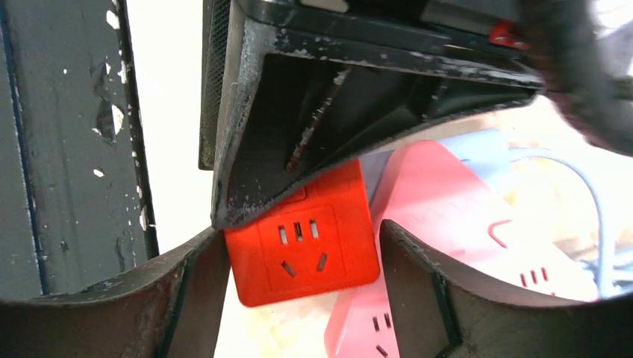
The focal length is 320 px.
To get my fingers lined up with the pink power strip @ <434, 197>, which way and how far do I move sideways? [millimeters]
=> 65 mm right.
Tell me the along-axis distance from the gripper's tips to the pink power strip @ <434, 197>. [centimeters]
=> 2.1 cm.
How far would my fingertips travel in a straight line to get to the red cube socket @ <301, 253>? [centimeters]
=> 2.0 cm.
